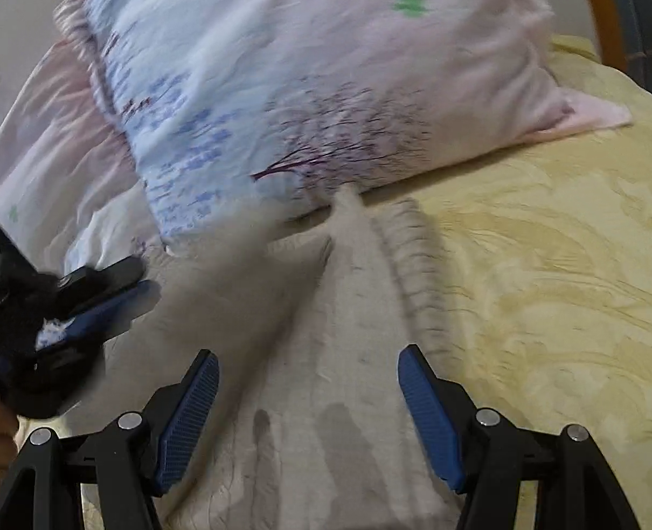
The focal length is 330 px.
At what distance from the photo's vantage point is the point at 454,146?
0.219 meters

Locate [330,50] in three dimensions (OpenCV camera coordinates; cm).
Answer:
(0.5, -14.5, 19.1)

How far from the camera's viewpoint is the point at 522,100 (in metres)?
0.200

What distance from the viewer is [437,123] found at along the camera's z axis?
8.14 inches

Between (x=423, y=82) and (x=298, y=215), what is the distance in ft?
0.484

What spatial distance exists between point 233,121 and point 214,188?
0.061m

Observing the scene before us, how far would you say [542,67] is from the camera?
0.213 m

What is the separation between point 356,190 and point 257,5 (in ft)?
0.541

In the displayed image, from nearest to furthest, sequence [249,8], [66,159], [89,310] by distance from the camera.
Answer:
[89,310]
[249,8]
[66,159]

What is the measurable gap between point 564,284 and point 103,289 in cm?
22.2

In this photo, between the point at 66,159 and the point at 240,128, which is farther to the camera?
the point at 66,159

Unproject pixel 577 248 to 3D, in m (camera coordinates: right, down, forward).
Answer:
(0.143, -0.010, 0.149)

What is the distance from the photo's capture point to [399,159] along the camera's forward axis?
23.0 centimetres

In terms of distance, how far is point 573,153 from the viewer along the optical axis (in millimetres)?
191

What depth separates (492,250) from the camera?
17.8cm

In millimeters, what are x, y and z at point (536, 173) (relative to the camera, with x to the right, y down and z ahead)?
(152, -65, 198)

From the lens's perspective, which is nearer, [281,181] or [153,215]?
[281,181]

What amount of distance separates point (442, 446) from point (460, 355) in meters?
0.085

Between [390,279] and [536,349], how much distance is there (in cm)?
8.5

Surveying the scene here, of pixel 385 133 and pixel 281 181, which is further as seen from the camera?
pixel 281 181

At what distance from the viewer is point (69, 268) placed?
35.1 centimetres

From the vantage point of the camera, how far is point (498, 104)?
19.8cm

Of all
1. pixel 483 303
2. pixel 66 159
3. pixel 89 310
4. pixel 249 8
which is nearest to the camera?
pixel 89 310
